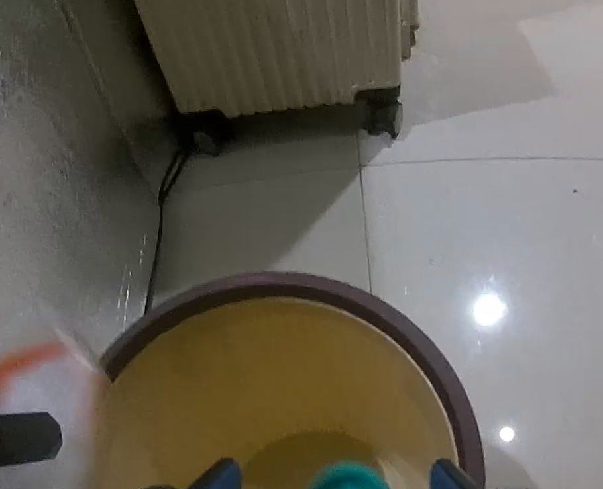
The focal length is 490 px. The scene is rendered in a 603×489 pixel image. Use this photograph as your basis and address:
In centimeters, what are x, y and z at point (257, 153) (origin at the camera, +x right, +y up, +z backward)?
(-7.0, 14.5, -77.3)

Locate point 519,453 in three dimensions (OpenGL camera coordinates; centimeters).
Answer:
(22.5, -20.9, -43.9)

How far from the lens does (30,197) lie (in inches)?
15.47

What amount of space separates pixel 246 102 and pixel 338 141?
6.03 inches

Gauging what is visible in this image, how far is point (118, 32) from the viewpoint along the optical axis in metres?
0.583

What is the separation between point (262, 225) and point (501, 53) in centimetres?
59.9

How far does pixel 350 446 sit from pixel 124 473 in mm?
250

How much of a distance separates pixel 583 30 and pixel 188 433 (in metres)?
1.121

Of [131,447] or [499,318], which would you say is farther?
[499,318]

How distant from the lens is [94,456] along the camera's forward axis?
10.68 inches

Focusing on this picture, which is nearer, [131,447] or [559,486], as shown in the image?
[131,447]

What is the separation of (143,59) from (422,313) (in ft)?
1.724

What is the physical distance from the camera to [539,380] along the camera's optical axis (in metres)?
0.483

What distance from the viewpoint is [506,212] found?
63.0 centimetres

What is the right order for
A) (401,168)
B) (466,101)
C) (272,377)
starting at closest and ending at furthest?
(272,377), (401,168), (466,101)

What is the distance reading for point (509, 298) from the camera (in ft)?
1.809

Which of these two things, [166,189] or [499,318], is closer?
[499,318]

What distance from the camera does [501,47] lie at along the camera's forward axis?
2.912 ft

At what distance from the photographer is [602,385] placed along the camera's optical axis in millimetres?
464

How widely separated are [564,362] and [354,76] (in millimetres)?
477

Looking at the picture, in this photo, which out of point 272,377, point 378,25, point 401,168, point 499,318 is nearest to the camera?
point 272,377

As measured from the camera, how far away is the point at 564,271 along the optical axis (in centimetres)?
56.0

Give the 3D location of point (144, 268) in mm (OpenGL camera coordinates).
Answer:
(-198, -25, -602)
